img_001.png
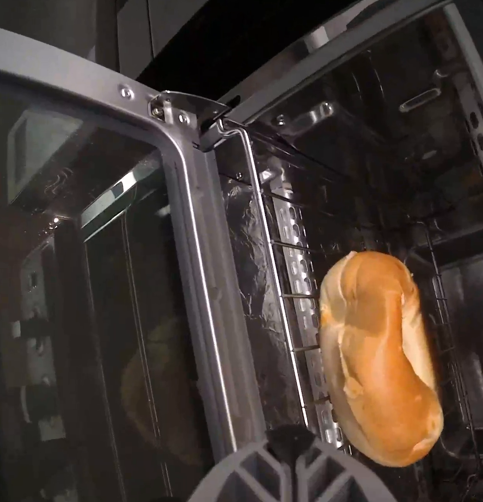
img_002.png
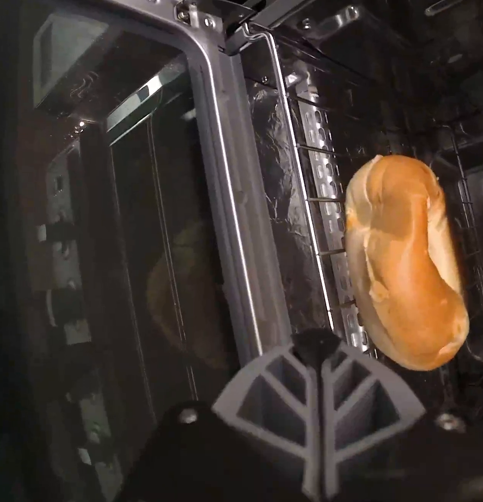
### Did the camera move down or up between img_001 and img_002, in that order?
down

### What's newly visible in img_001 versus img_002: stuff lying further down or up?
up

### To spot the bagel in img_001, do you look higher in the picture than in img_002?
no

